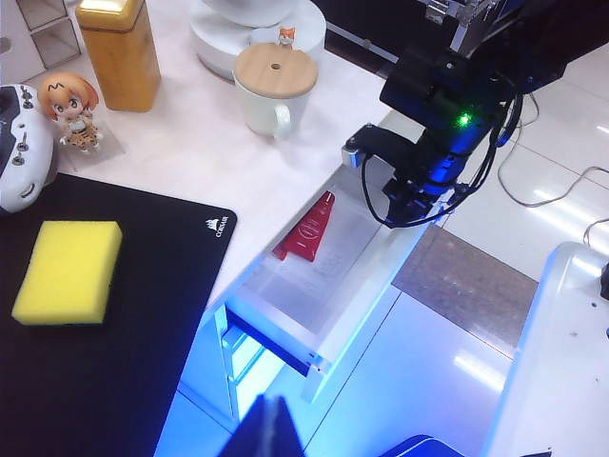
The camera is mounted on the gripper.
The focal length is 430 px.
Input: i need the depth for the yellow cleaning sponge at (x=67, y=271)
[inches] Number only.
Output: 15.6
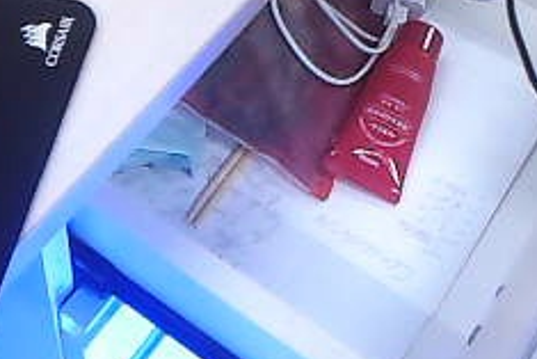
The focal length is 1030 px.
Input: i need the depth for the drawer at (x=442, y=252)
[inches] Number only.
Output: 24.8
